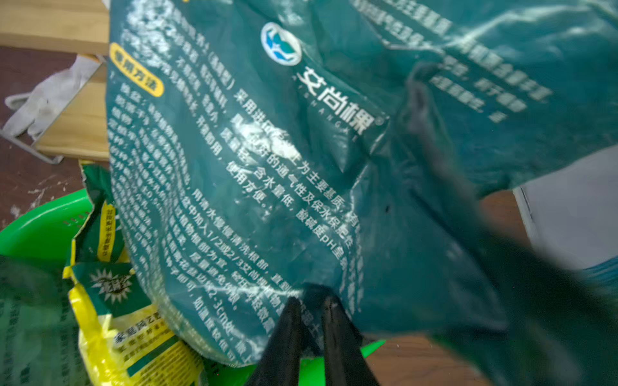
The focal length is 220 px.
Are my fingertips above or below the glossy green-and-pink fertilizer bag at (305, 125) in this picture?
below

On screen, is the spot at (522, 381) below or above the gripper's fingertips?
below

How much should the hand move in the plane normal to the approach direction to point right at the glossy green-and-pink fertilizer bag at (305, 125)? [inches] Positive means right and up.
(-0.1, 2.8)

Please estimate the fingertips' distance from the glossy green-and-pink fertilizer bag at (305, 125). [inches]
2.9

